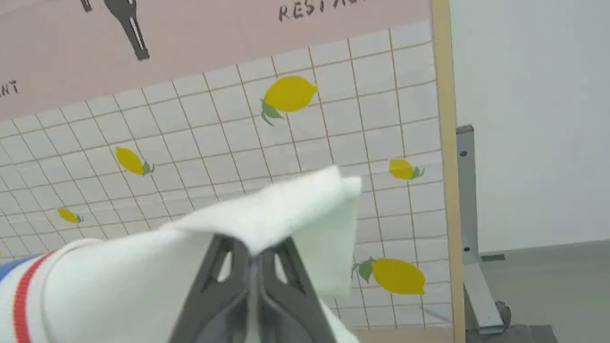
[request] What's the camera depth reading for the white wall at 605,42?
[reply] 752 mm.
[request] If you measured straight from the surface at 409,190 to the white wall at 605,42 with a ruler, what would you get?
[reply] 390 mm.
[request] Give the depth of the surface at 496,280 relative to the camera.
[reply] 974 mm.
